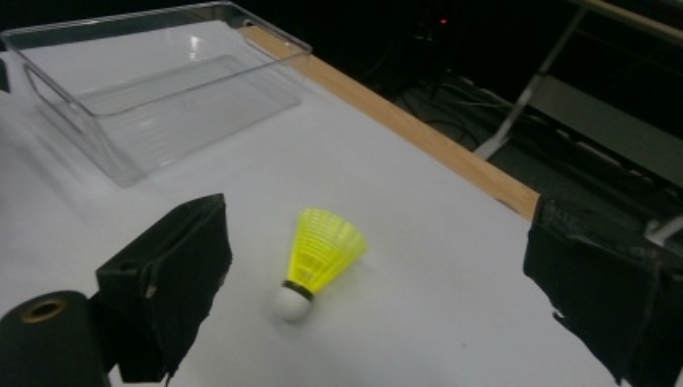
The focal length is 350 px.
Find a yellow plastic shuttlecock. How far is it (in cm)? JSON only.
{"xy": [331, 244], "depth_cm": 26.7}
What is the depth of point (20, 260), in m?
0.254
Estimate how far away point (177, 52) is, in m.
0.472
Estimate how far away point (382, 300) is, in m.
0.296
